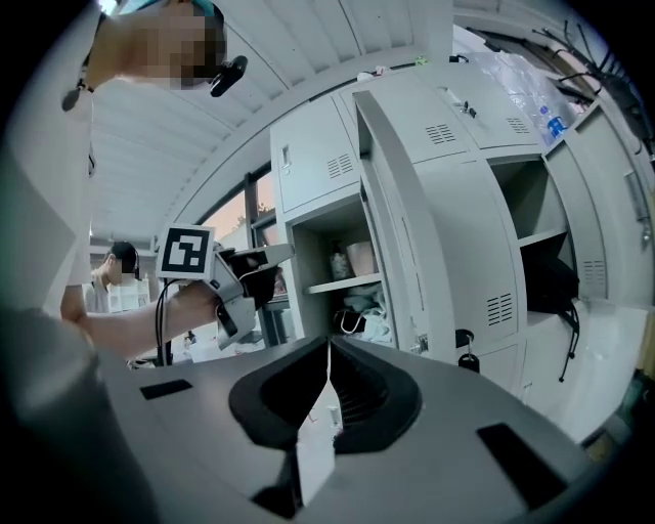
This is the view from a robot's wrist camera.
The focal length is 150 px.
Query: Who's closer to the camera, the surface at x=292, y=215 or the surface at x=242, y=167? Use a full sentence.
Result: Checking the surface at x=292, y=215 against the surface at x=242, y=167, the one with less depth is the surface at x=292, y=215.
Query: Give me the direct distance from the surface at x=242, y=167 to the surface at x=300, y=120. Use a full sentence.
Result: The 3D distance between the surface at x=242, y=167 and the surface at x=300, y=120 comes to 146.5cm.
Query: I want the one farther from the camera, the surface at x=300, y=120 or the surface at x=408, y=150. Use a full sentence.
Result: Between the surface at x=300, y=120 and the surface at x=408, y=150, the one lying at greater depth is the surface at x=300, y=120.
Query: Between the surface at x=232, y=261 and the surface at x=332, y=329, which is at greater depth? Use a full sentence.
Result: Between the surface at x=232, y=261 and the surface at x=332, y=329, the object deeper in the scene is the surface at x=332, y=329.
Query: Tell me how far into the scene the surface at x=359, y=277 sits, measured from the camera. Use a full sentence.
Result: The surface at x=359, y=277 sits 42.4cm from the camera.
Query: how far is it the surface at x=232, y=261 to the surface at x=332, y=329
Use a full sentence.
Result: The estimated distance from the surface at x=332, y=329 to the surface at x=232, y=261 is 49.9cm.
